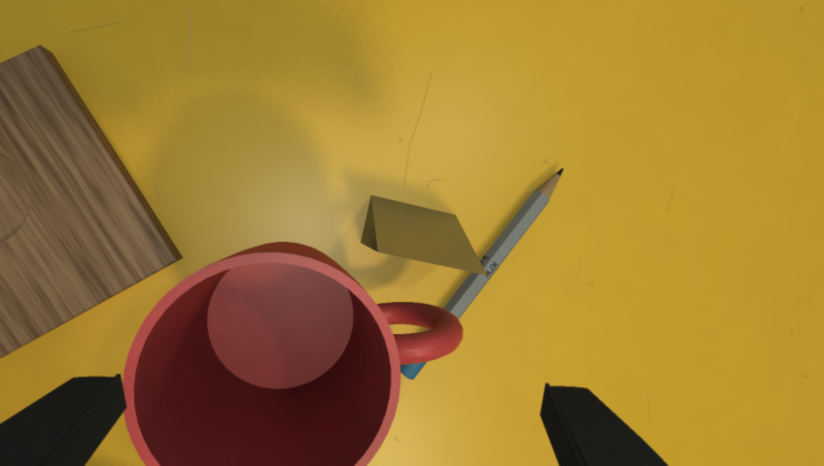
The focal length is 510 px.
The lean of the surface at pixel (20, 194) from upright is 90°.
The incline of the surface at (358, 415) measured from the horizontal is 89°.
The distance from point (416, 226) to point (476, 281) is 0.047 m.
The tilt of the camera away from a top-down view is 12°.
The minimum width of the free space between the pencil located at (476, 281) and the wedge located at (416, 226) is 0.012 m.
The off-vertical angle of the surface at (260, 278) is 90°.
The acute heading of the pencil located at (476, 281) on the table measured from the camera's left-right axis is 51°.
